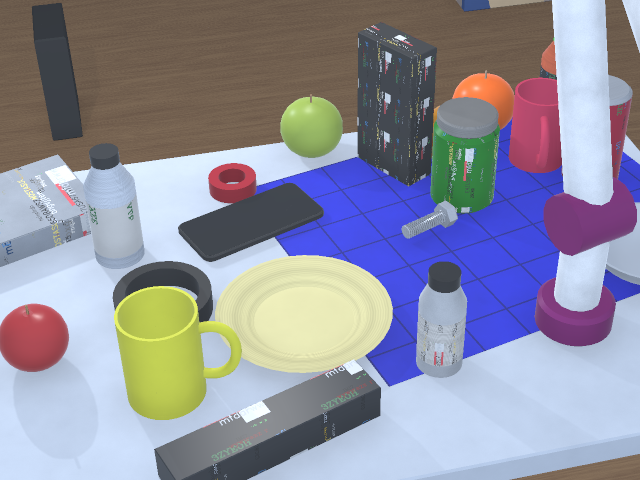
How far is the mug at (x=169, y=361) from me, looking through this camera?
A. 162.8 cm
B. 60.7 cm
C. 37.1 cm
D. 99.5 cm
D
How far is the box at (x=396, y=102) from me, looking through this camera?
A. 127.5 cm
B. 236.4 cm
A
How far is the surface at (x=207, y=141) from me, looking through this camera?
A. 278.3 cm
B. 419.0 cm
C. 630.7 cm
A
